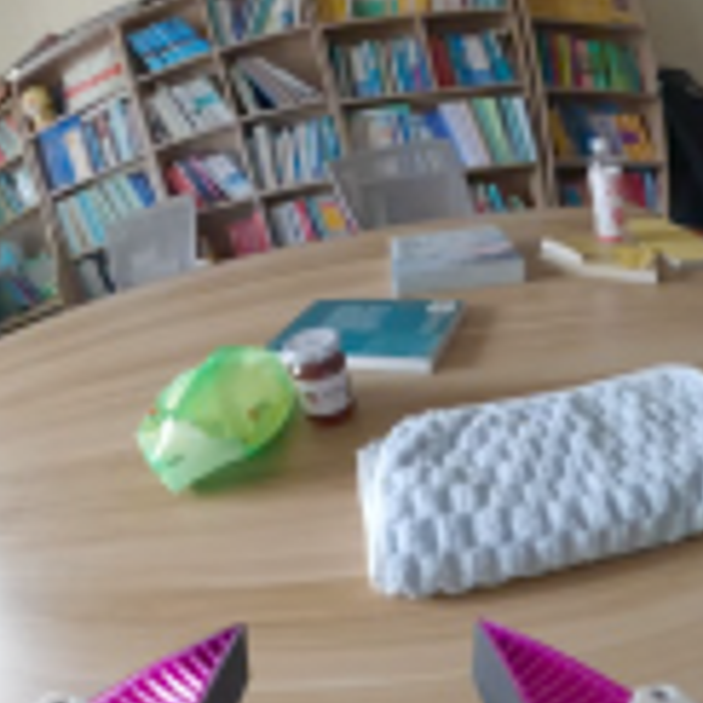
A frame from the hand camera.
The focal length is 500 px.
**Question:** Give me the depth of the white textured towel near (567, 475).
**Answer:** Depth: 0.34 m.

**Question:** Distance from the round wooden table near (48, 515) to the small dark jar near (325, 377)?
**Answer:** Around 0.37 m, point to point.

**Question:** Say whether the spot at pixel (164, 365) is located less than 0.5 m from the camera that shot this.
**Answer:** Nope.

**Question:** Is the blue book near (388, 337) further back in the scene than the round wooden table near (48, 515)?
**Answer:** Yep.

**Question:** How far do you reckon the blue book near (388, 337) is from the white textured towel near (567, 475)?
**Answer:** They're about 0.35 m apart.

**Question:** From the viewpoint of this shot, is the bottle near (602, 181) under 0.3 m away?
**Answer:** Nope.

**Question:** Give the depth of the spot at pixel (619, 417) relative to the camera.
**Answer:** Estimated at 0.38 m.

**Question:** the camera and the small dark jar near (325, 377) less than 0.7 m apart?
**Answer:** Yep.

